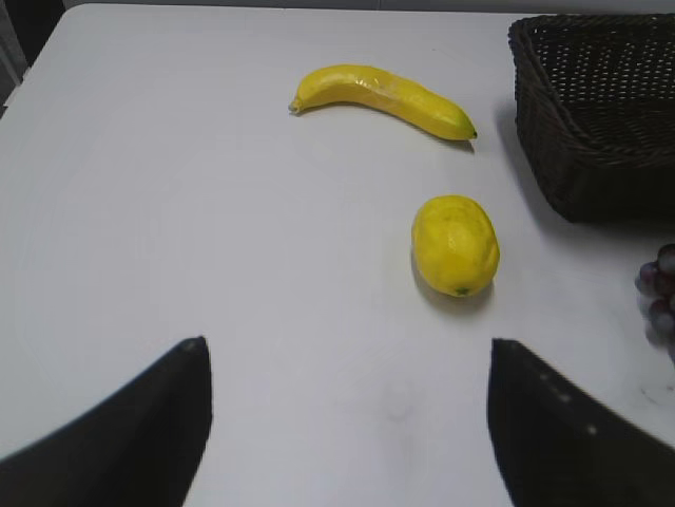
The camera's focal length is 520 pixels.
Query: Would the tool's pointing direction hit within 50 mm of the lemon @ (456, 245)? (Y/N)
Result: N
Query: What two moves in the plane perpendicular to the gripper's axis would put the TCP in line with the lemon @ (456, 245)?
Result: right: 73 mm, down: 54 mm
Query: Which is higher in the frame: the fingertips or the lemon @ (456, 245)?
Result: the lemon @ (456, 245)
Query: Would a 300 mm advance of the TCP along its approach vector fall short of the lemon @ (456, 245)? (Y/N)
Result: N
